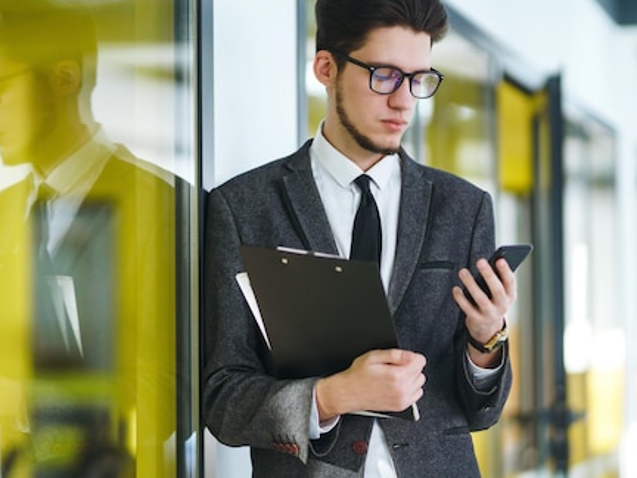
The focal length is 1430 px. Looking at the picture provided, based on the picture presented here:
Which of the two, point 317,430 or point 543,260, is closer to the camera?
point 317,430

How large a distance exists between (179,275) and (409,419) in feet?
2.00

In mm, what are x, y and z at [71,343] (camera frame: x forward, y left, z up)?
(2350, 406, -171)

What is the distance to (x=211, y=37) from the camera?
279 centimetres

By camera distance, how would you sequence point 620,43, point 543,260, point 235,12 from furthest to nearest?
point 620,43 → point 543,260 → point 235,12

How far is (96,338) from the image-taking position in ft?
8.04

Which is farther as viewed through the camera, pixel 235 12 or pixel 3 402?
pixel 235 12

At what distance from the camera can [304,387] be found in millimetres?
2286

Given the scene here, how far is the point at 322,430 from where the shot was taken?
2337 mm

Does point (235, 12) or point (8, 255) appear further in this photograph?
point (235, 12)

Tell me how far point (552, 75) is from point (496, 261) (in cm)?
364

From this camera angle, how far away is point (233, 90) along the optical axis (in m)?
2.91

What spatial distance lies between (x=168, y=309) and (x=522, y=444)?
3.25 m

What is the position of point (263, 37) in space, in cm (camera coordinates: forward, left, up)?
(304, 12, 43)

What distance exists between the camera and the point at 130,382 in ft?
8.53

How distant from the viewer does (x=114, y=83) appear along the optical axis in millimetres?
2533

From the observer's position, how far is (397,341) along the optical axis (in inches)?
88.3

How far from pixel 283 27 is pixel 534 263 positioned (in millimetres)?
3147

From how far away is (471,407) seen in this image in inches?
96.4

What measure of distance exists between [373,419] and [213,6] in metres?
0.91

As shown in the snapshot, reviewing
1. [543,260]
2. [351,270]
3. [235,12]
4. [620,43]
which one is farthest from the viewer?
[620,43]

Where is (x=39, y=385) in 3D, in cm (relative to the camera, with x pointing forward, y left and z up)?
(225, 44, -23)

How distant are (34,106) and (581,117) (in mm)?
5348
